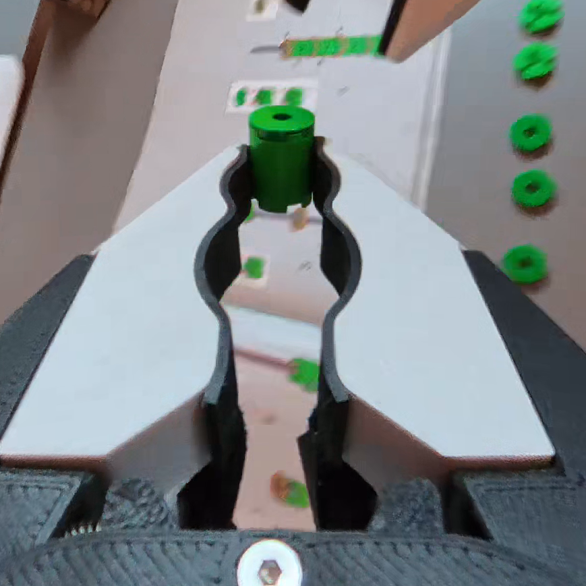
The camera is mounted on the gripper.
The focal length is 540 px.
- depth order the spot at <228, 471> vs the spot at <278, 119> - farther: spot at <228, 471>
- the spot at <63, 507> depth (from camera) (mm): 64
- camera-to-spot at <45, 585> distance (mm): 55
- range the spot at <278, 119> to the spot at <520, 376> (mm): 80
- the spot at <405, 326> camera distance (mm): 83
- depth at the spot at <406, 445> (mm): 70
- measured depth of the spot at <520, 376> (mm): 77
